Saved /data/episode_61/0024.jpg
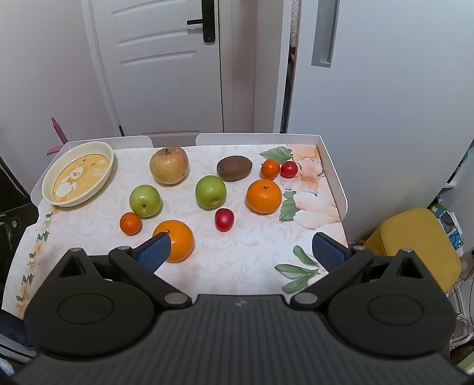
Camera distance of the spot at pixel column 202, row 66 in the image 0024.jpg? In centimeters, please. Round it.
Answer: 115 cm from the camera.
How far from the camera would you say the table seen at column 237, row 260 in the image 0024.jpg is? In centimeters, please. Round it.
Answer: It's roughly 31 cm from the lens.
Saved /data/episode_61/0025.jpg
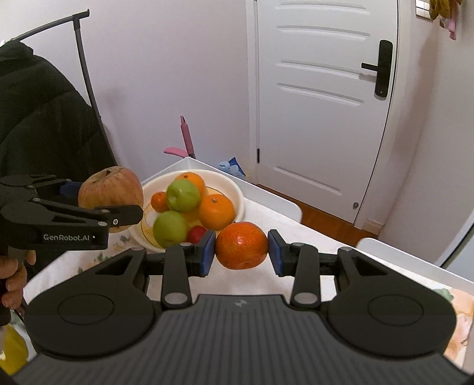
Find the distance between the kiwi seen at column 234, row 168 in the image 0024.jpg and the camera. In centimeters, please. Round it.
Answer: 40 cm or so.
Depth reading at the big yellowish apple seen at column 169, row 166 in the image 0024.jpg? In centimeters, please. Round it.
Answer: Approximately 37 cm.
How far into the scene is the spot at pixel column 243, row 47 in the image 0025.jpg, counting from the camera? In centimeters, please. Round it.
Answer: Estimated at 112 cm.
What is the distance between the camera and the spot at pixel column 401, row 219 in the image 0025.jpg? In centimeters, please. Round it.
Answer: Depth: 76 cm.
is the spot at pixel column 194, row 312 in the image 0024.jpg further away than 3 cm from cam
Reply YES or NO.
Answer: YES
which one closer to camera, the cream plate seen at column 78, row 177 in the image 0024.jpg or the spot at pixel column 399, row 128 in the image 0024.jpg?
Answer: I'd say the cream plate seen at column 78, row 177 in the image 0024.jpg.
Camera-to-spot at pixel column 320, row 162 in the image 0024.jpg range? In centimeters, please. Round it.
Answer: Maybe 45 cm.
